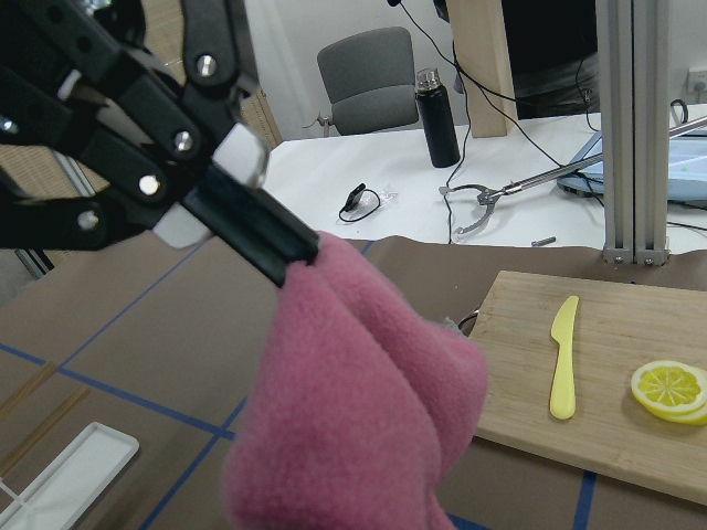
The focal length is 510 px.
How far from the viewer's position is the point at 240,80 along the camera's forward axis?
144mm

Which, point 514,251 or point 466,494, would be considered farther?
point 514,251

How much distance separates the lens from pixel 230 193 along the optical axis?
0.152 meters

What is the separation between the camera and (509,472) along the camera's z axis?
1.522 ft

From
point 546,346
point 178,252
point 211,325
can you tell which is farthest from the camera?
point 178,252

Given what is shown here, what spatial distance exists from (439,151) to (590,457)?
36.53 inches

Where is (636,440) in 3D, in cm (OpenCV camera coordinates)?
(24.1, 15.1, 43.6)

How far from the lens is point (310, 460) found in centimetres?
13.5

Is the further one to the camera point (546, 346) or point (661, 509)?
point (546, 346)

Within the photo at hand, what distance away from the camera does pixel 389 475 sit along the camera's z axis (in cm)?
13.8

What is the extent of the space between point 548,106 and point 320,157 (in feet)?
2.238

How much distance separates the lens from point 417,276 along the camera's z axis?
2.459 feet

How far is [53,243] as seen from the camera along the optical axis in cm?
15.5

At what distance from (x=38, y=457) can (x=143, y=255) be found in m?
0.523

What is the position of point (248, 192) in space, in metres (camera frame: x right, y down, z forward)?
(-0.032, -0.021, 0.152)

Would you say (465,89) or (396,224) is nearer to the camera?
(396,224)

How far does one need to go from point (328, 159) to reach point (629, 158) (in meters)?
1.075

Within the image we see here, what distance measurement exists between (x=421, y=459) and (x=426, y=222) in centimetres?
94.6

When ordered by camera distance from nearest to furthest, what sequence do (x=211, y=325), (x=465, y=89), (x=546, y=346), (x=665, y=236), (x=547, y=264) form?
1. (x=546, y=346)
2. (x=665, y=236)
3. (x=547, y=264)
4. (x=211, y=325)
5. (x=465, y=89)

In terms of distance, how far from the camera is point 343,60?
7.963 feet

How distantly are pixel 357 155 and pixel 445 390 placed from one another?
4.557ft

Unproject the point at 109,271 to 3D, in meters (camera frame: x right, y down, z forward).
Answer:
(-0.531, 0.017, 1.107)

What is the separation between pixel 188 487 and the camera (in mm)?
565
